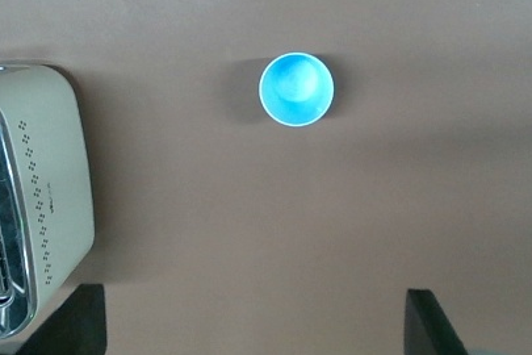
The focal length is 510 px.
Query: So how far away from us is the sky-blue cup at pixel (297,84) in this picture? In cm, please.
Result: 60 cm
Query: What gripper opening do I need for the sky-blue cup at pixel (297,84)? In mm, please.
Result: 82 mm
